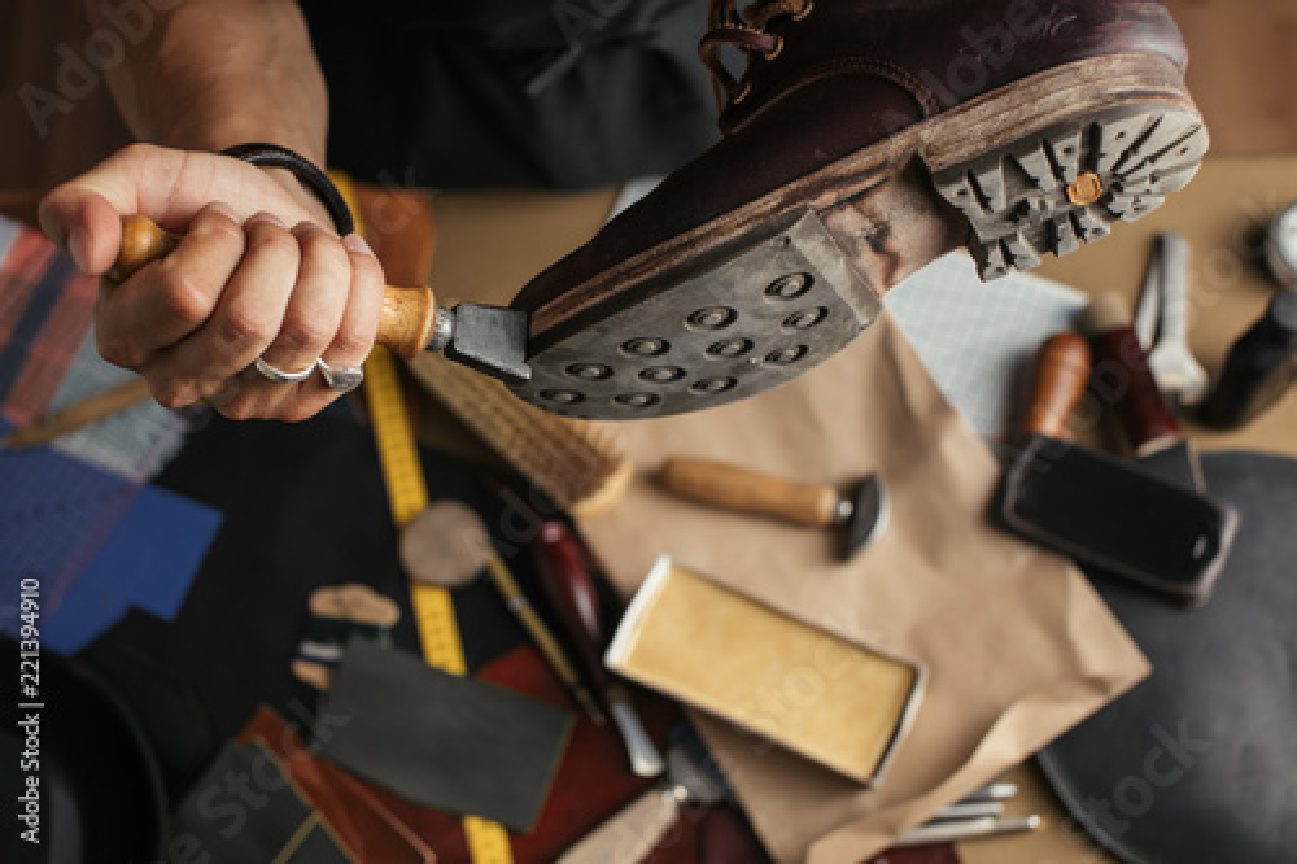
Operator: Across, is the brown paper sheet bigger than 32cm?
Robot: No
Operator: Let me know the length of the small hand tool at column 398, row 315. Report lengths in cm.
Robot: About 15.1cm
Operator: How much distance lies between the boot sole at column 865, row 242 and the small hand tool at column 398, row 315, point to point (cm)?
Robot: About 17.5cm
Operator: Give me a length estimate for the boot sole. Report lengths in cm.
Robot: About 26.9cm
